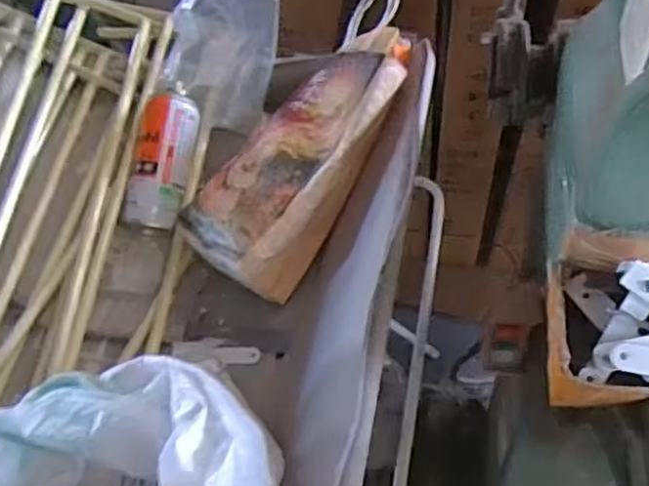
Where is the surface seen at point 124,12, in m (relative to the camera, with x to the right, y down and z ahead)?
(-0.267, -0.312, 0.983)

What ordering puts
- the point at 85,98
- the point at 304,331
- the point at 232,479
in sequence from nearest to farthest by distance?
the point at 232,479 → the point at 304,331 → the point at 85,98

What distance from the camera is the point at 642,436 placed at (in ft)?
1.558

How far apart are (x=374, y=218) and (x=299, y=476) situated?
25.9 centimetres

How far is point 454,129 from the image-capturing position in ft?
4.178

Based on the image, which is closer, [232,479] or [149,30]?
[232,479]

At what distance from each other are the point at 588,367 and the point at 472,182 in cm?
90.3

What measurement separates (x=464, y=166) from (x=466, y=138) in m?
0.058

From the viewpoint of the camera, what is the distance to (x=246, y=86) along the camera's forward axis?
90.4 centimetres

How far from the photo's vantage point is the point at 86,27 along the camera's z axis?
0.968 meters

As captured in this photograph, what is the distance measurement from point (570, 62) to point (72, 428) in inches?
19.02

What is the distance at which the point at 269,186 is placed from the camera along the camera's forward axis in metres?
0.746

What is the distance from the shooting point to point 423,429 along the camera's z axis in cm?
134.0

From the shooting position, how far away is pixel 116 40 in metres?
0.989

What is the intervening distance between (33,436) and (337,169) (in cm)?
37.6

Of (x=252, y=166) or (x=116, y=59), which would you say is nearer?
(x=252, y=166)

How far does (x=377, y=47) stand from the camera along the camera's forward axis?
779 mm

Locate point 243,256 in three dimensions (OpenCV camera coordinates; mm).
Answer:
(-79, 14, 698)

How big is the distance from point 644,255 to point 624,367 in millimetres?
87

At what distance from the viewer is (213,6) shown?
899 mm

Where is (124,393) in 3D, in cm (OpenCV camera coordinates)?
(-15.6, 12.0, 55.4)

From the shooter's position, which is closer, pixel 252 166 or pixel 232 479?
pixel 232 479

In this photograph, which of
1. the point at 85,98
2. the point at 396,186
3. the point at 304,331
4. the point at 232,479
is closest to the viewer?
the point at 232,479
